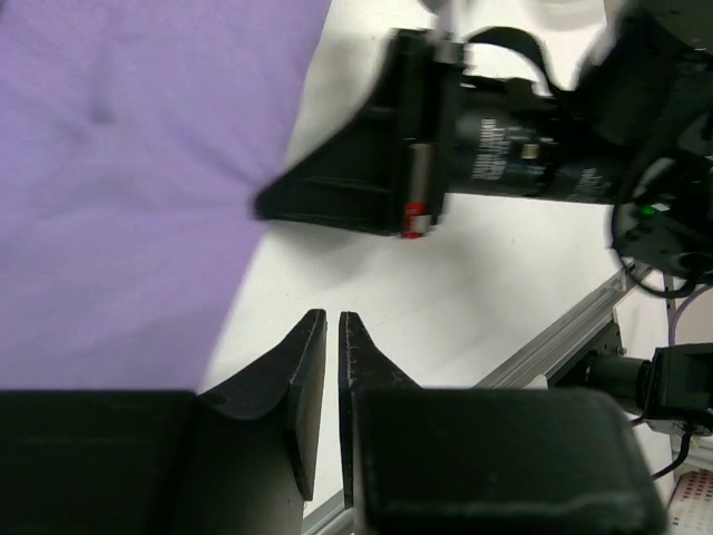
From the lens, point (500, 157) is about 0.223 m away.
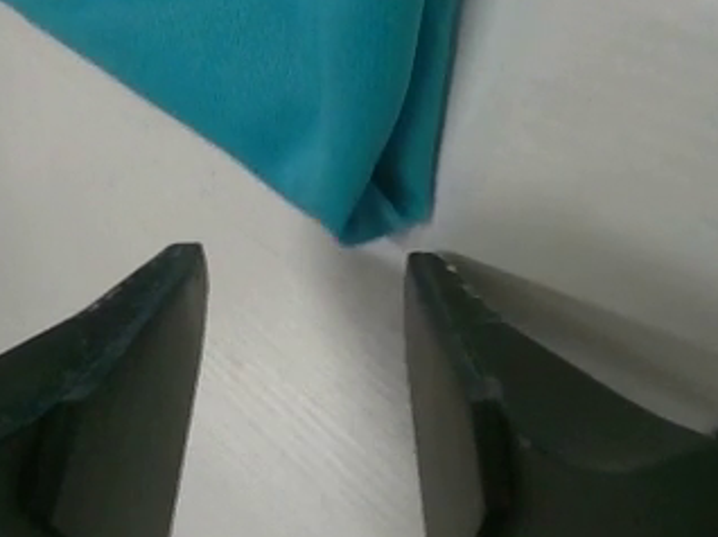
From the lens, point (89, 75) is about 0.220 m away.
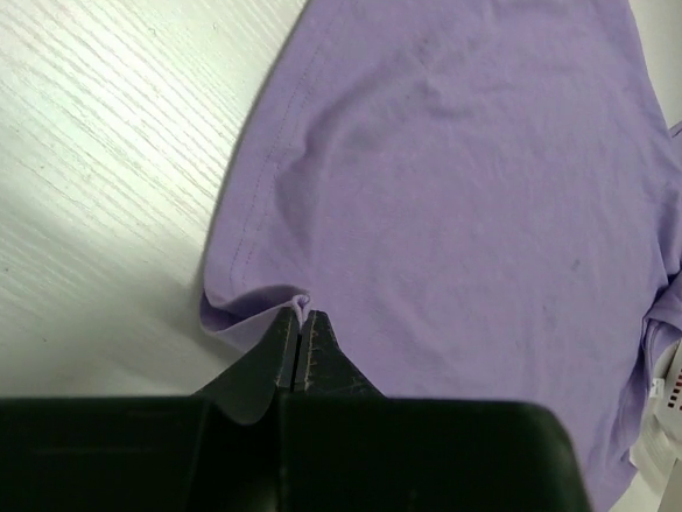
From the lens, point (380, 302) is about 0.262 m away.
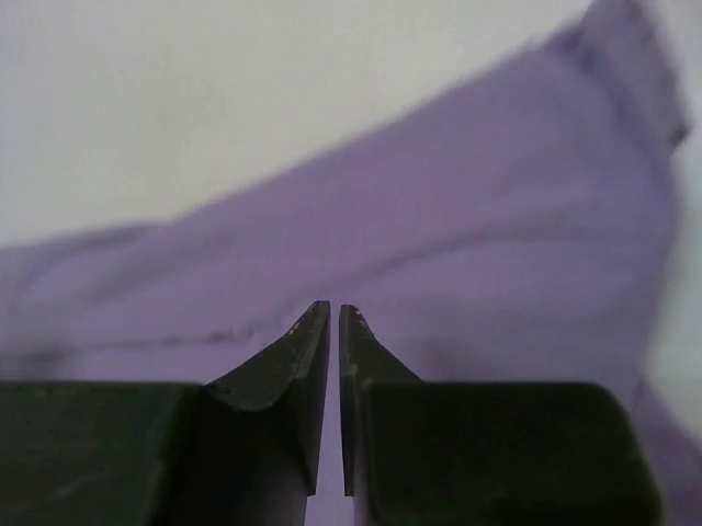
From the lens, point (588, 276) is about 0.185 m away.
